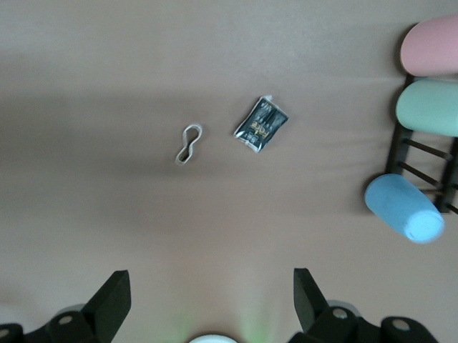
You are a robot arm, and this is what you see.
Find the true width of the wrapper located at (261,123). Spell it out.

five centimetres

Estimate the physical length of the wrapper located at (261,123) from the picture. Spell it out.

eight centimetres

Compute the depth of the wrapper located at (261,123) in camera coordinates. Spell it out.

forty-three centimetres

